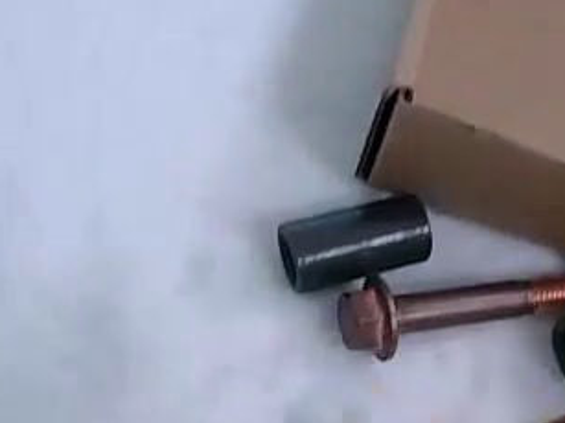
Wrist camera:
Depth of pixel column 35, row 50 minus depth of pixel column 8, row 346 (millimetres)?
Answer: ~40 millimetres
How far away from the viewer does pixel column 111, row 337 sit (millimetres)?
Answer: ~199 millimetres
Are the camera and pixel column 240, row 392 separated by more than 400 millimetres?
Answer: no
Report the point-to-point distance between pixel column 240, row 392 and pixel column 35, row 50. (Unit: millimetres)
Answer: ~110 millimetres
